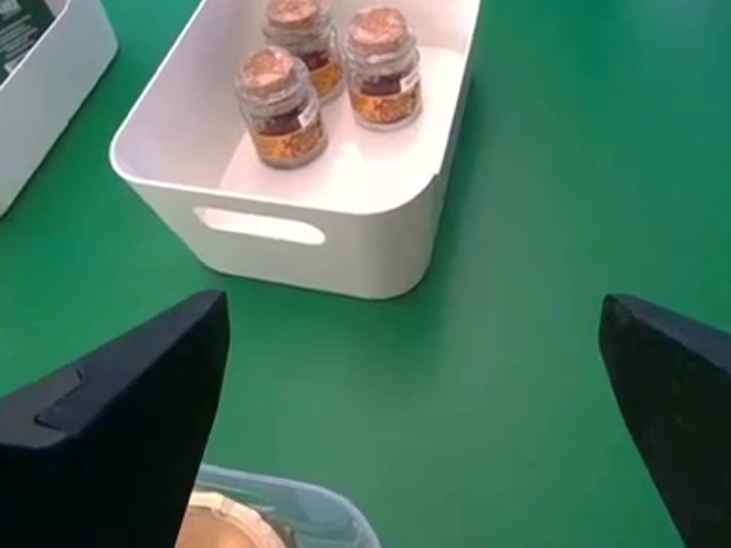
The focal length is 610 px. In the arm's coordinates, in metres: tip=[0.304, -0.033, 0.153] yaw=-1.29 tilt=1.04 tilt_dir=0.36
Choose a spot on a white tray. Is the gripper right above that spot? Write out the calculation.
White tray: at (321, 226)
Going straight down, the gripper lands at: (427, 526)
Gap right in the picture ≈ -0.032 m
Gap up in the picture ≈ 0.092 m
Picture right, in the arm's axes = (cos(yaw), sin(yaw)) = (cos(-1.29), sin(-1.29)) = (0.277, -0.961)
Picture up, in the arm's axes = (-sin(yaw), cos(yaw)) = (0.961, 0.277)
Move = gap right × picture right + gap up × picture up = -0.032 × (0.277, -0.961) + 0.092 × (0.961, 0.277) = (0.080, 0.056) m
Target = tip + move = (0.304, -0.033) + (0.080, 0.056) = (0.384, 0.023) m
Distance to move = √(0.080² + 0.056²) = 0.098 m
Lined up (within 0.02 m)? 0.098 ≥ 0.02, so no
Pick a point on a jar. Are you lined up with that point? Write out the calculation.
Jar: at (277, 96)
Going straight down, the gripper lands at: (427, 526)
Gap right in the picture ≈ -0.056 m
Gap up in the picture ≈ 0.184 m
Picture right, in the arm's axes = (cos(yaw), sin(yaw)) = (cos(-1.29), sin(-1.29)) = (0.277, -0.961)
Picture up, in the arm's axes = (-sin(yaw), cos(yaw)) = (0.961, 0.277)
Move = gap right × picture right + gap up × picture up = -0.056 × (0.277, -0.961) + 0.184 × (0.961, 0.277) = (0.161, 0.105) m
Target = tip + move = (0.304, -0.033) + (0.161, 0.105) = (0.465, 0.072) m
Distance to move = √(0.161² + 0.105²) = 0.192 m
Lined up (within 0.02 m)? 0.192 ≥ 0.02, so no
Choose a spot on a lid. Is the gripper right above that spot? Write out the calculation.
Lid: at (379, 32)
Going straight down, the gripper lands at: (427, 526)
Gap right in the picture ≈ -0.003 m
Gap up in the picture ≈ 0.212 m
Picture right, in the arm's axes = (cos(yaw), sin(yaw)) = (cos(-1.29), sin(-1.29)) = (0.277, -0.961)
Picture up, in the arm's axes = (-sin(yaw), cos(yaw)) = (0.961, 0.277)
Move = gap right × picture right + gap up × picture up = -0.003 × (0.277, -0.961) + 0.212 × (0.961, 0.277) = (0.203, 0.062) m
Target = tip + move = (0.304, -0.033) + (0.203, 0.062) = (0.507, 0.029) m
Distance to move = √(0.203² + 0.062²) = 0.212 m
Lined up (within 0.02 m)? 0.212 ≥ 0.02, so no
